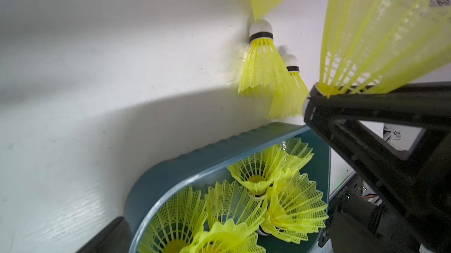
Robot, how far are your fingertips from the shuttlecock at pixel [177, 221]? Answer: 0.133 m.
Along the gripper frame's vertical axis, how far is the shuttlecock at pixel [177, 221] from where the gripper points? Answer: 0.097 m down.
